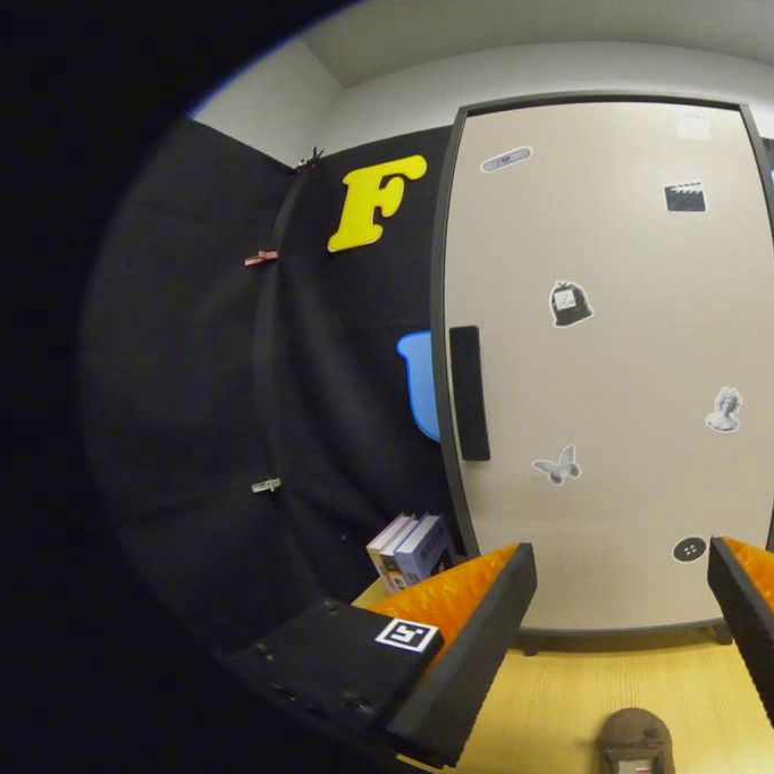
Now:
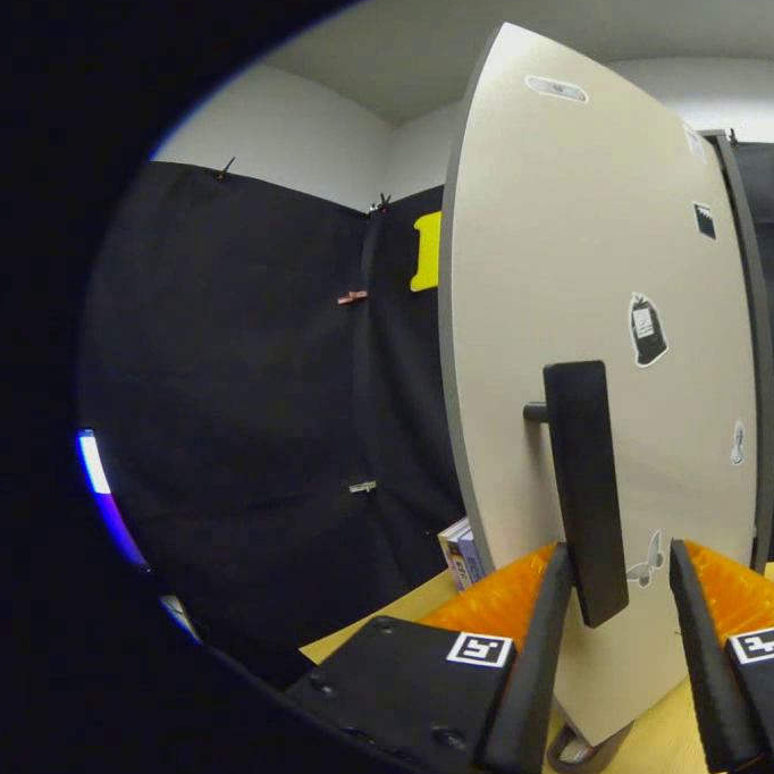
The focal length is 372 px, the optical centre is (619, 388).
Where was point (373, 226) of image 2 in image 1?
[298, 181]
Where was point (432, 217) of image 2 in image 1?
[364, 172]
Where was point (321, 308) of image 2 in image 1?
[228, 270]
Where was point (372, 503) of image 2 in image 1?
[278, 505]
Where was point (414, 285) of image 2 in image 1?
[333, 245]
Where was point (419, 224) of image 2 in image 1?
[349, 179]
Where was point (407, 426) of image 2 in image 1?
[317, 409]
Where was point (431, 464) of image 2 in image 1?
[344, 454]
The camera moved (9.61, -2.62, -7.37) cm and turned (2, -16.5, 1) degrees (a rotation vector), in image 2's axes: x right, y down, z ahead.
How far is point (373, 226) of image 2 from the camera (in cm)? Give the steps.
Same point in image 1: (298, 181)
Lens distortion: too large to triangulate
Depth by eye ≈ 96.9 cm
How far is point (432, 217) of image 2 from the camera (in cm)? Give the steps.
Same point in image 1: (364, 172)
Lens distortion: too large to triangulate
Depth by eye ≈ 94.6 cm
